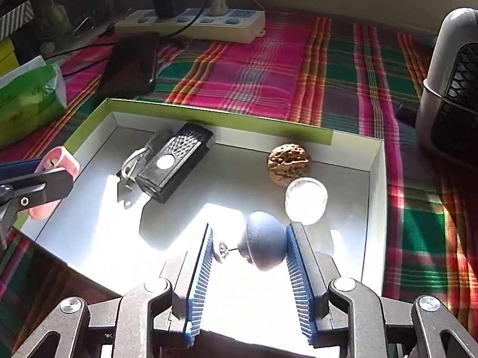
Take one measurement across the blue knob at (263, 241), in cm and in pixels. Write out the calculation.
Actual size ≈ 2.1 cm
Endpoints: (256, 267), (272, 216)
Apparent size = √((272 - 256)² + (267 - 216)²) = 53 px
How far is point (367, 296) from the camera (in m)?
0.072
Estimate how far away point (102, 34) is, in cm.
47.4
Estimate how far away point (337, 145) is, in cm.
20.2
